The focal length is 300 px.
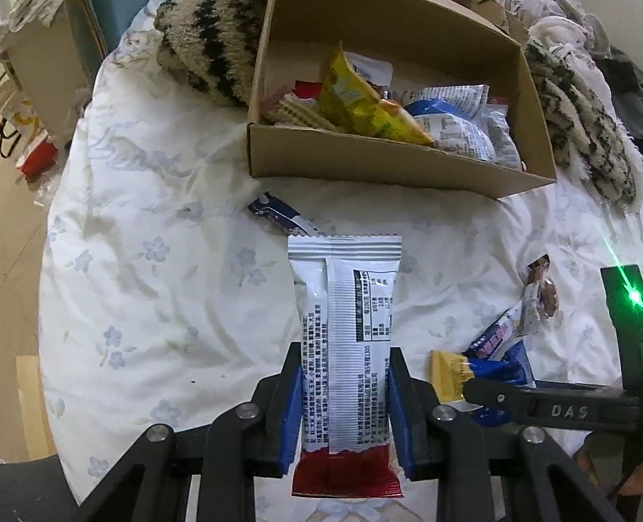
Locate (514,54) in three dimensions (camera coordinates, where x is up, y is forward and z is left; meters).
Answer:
(0.250, 0.241, -0.219)

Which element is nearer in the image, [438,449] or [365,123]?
[438,449]

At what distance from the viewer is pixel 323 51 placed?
11.09 inches

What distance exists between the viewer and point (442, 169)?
227 mm

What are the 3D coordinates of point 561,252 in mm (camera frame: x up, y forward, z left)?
(16, 285, -290)

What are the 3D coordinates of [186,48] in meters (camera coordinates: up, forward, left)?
(0.218, 0.232, 0.142)

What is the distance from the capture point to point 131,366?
0.583 ft

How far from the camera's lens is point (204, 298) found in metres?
0.206

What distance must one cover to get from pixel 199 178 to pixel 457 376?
0.864 ft

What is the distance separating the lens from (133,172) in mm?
232

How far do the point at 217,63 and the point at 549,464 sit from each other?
1.155 feet

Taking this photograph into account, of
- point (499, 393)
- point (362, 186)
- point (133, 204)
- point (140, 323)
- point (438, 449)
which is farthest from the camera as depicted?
point (362, 186)

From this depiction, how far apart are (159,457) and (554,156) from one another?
20.89 inches

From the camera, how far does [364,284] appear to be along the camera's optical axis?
3.95 inches

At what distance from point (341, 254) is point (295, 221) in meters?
0.134

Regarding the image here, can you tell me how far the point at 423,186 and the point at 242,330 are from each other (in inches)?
8.21

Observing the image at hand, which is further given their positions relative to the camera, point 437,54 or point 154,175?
point 437,54

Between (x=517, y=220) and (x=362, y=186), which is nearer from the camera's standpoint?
(x=362, y=186)

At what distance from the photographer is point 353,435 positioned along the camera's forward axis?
92 millimetres

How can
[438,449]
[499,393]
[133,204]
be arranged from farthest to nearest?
1. [133,204]
2. [499,393]
3. [438,449]

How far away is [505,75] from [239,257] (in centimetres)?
35.7

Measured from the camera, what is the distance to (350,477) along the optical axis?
85 mm

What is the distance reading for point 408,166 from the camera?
22.8cm
